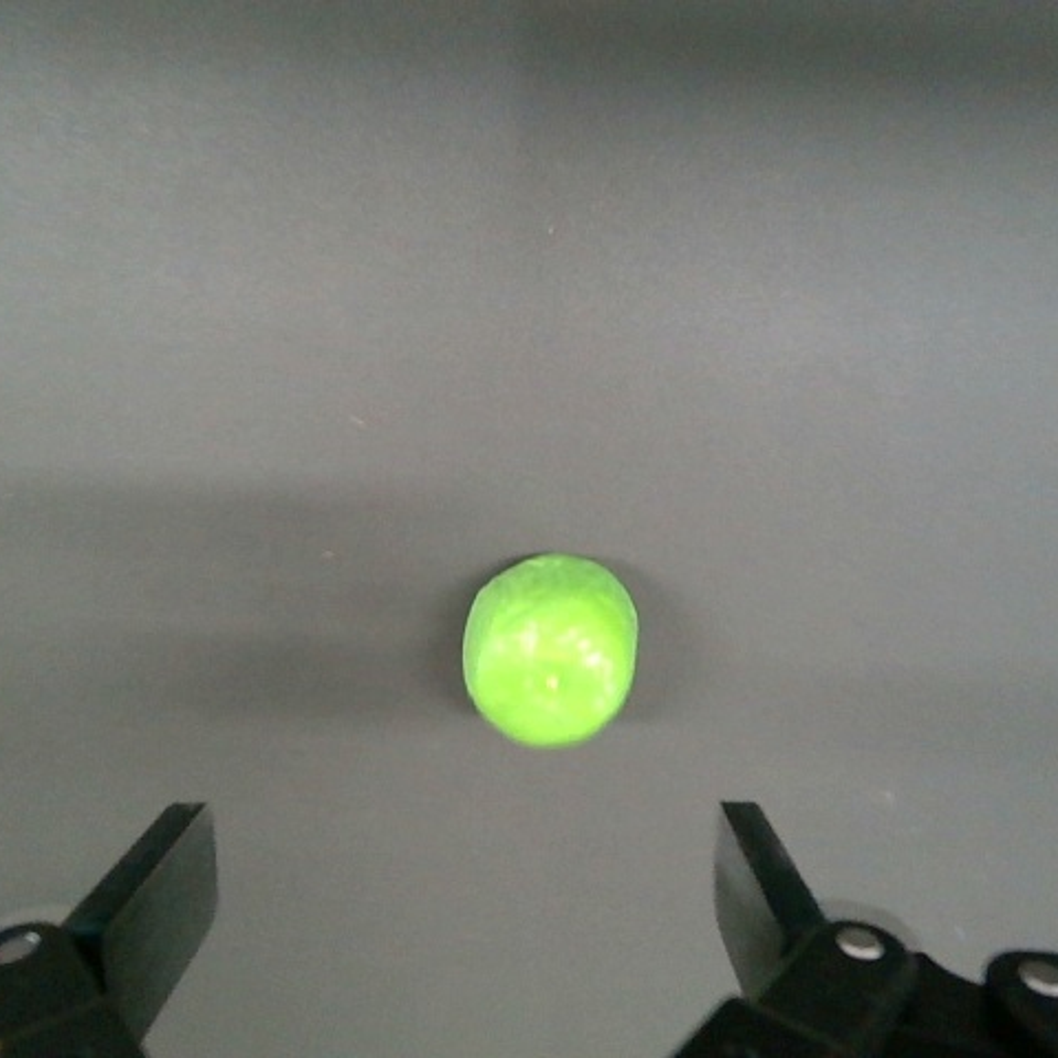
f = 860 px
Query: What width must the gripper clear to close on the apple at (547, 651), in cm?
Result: 6.9
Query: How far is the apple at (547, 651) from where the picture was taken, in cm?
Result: 32.1
